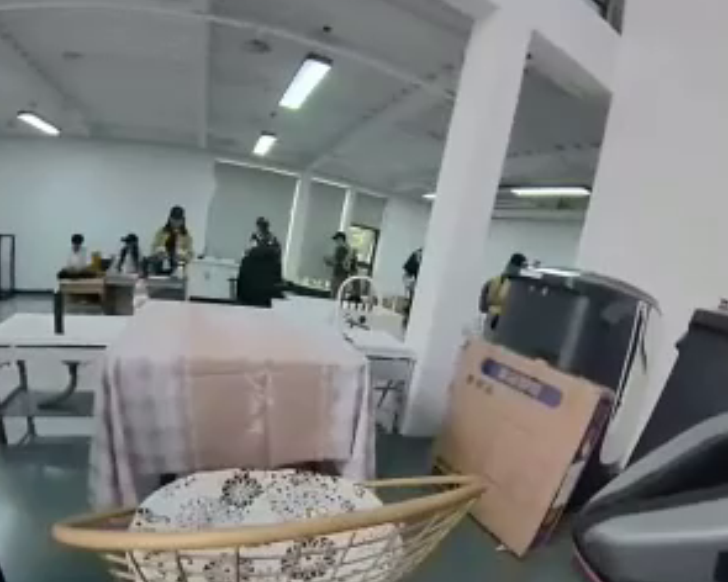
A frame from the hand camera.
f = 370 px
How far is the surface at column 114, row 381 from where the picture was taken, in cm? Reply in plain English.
Roughly 70 cm.
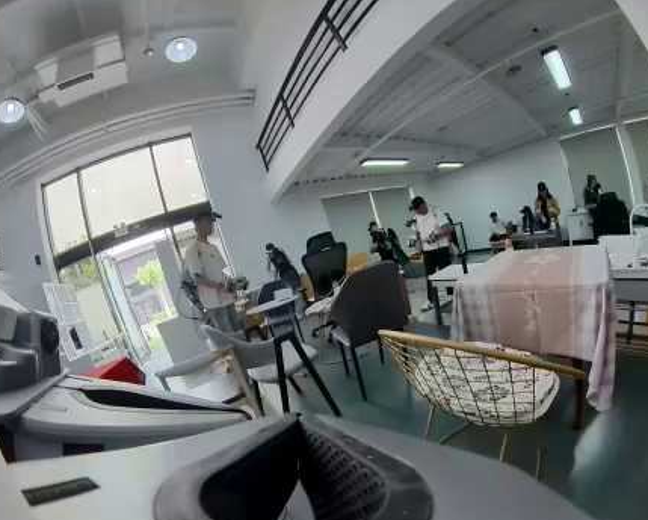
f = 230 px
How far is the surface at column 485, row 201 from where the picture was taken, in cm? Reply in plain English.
Roughly 481 cm.
